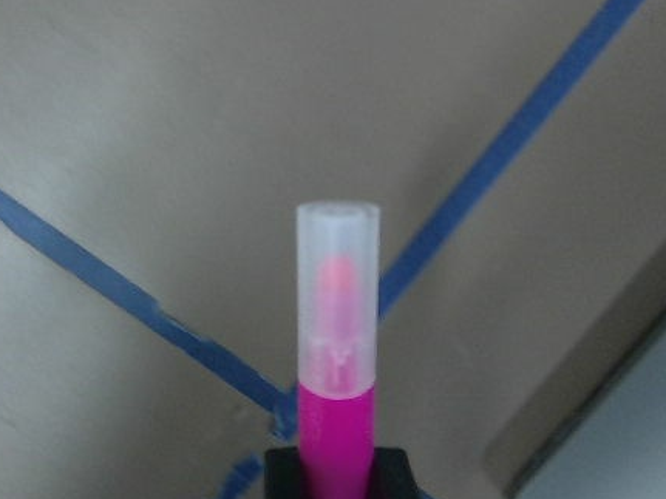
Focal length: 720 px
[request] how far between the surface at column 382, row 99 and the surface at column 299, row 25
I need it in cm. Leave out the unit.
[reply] 3.8
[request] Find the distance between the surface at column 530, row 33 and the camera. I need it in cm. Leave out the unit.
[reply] 24.8
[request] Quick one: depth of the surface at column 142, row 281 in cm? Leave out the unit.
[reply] 25.5
